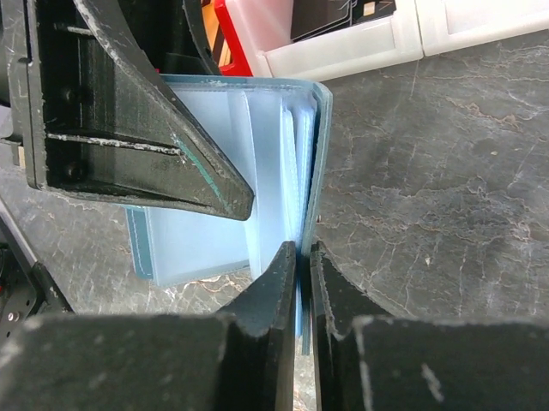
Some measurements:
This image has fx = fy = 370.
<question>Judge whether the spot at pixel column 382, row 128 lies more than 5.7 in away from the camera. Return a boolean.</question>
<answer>True</answer>
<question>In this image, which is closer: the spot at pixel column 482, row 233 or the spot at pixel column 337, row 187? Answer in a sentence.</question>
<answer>Between the spot at pixel column 482, row 233 and the spot at pixel column 337, row 187, the one closer to the camera is the spot at pixel column 482, row 233.</answer>
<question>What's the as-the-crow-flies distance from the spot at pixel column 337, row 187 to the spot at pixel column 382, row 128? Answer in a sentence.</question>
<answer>A straight line from the spot at pixel column 337, row 187 to the spot at pixel column 382, row 128 would be 2.1 in long.</answer>
